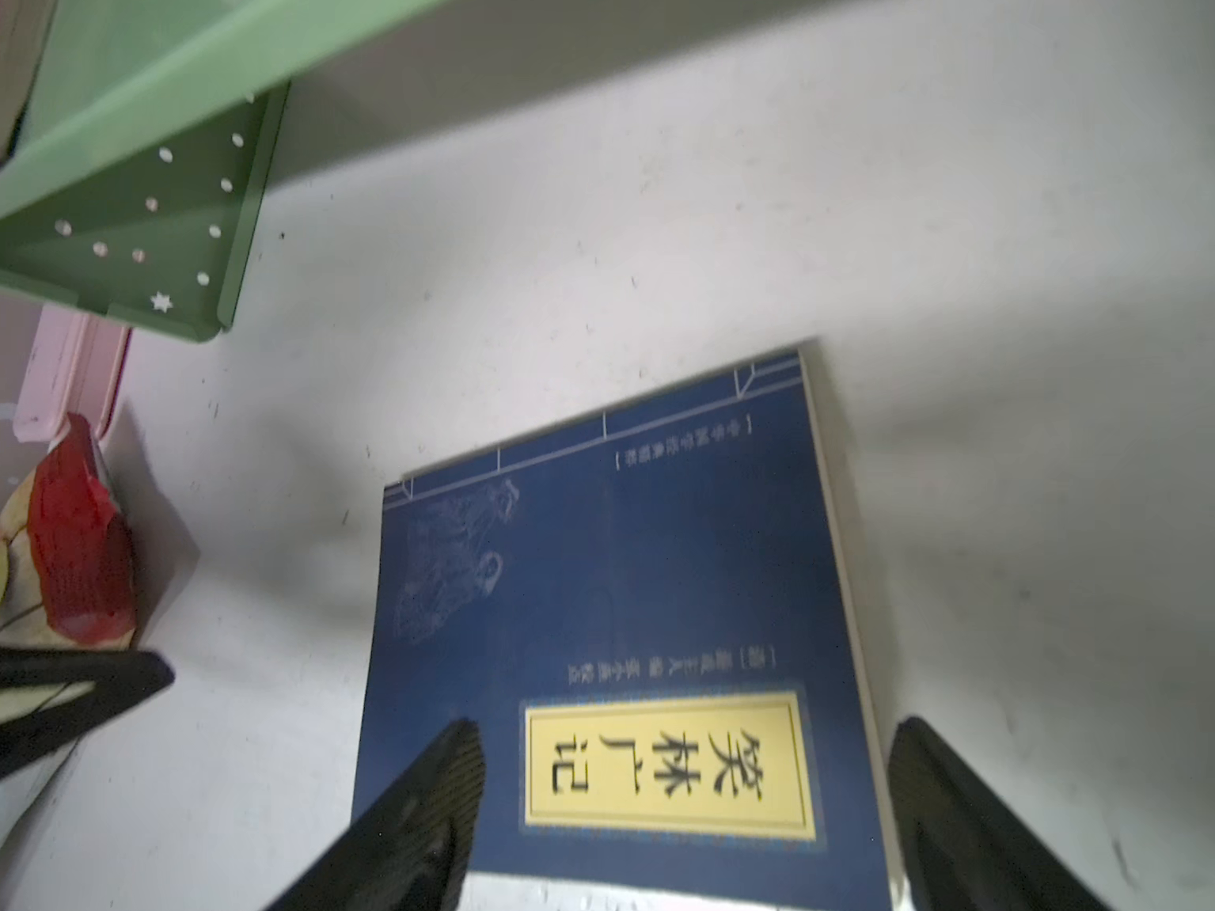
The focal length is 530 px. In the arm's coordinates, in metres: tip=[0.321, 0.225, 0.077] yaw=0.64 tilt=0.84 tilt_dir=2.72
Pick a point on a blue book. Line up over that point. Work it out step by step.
Blue book: at (613, 603)
Where the gripper would land: (783, 694)
Error right in the picture ≈ -0.054 m
Error up in the picture ≈ 0.020 m
Picture right, in the arm's axes = (cos(yaw), sin(yaw)) = (cos(0.64), sin(0.64)) = (0.802, 0.597)
Picture up, in the arm's axes = (-sin(yaw), cos(yaw)) = (-0.597, 0.802)
Move = error right × picture right + error up × picture up = -0.054 × (0.802, 0.597) + 0.020 × (-0.597, 0.802) = (-0.055, -0.016) m
Goal = tip + move = (0.321, 0.225) + (-0.055, -0.016) = (0.266, 0.209) m
Length of the move = √((-0.055)² + (-0.016)²) = 0.057 m
Lined up before the move (within 0.02 m)? 0.057 ≥ 0.02, so no
